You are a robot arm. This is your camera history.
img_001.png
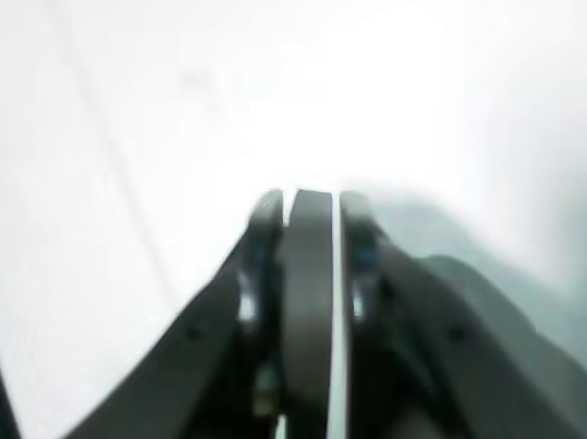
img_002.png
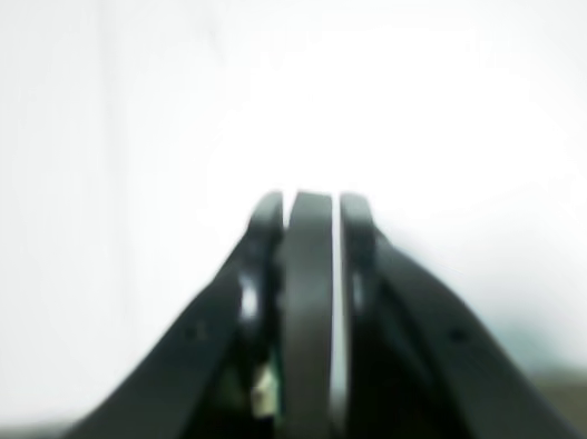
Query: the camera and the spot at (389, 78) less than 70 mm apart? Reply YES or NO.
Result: NO
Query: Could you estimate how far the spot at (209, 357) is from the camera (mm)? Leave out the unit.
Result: 79
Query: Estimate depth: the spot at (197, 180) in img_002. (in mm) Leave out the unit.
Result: 182
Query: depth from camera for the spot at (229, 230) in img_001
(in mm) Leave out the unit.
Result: 161
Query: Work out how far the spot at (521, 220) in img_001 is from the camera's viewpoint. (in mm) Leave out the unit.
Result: 130
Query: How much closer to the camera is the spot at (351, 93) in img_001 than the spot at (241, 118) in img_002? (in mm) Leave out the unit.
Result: 32
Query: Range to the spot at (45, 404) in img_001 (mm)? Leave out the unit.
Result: 189
